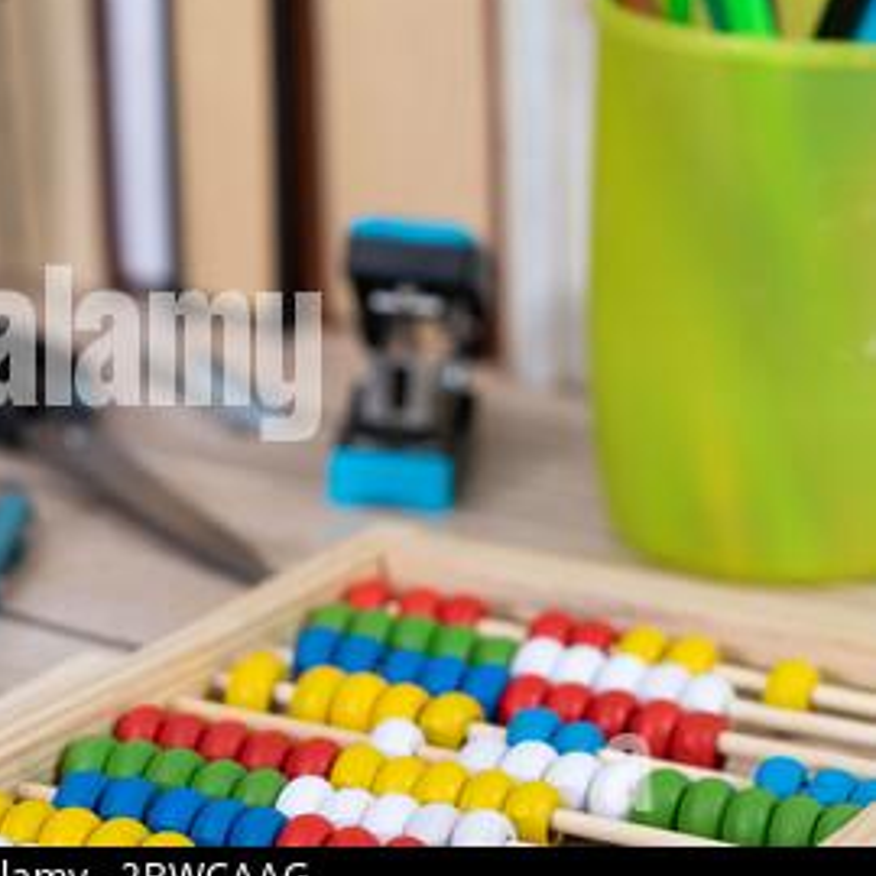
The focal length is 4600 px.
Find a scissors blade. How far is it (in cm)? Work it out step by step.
Pixel: (144, 498)
Endpoints: (34, 426), (264, 579)
Apparent span = √((264 - 34)² + (579 - 426)²) = 276 px
Actual span ≈ 5.7 cm
Distance from the camera = focal length · actual span / apparent span = 4600 · 5.7 / 276 = 95.0 cm
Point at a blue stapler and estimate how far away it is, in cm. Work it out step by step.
Pixel: (413, 365)
Endpoints: (397, 507), (429, 225)
Apparent span = √((429 - 397)² + (507 - 225)²) = 284 px
Actual span ≈ 5.9 cm
Distance from the camera = focal length · actual span / apparent span = 4600 · 5.9 / 284 = 95.6 cm
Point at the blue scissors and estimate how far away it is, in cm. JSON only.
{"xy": [50, 433], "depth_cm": 97.6}
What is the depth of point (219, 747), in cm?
82.8
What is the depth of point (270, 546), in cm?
93.6
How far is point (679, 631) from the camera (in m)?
0.87
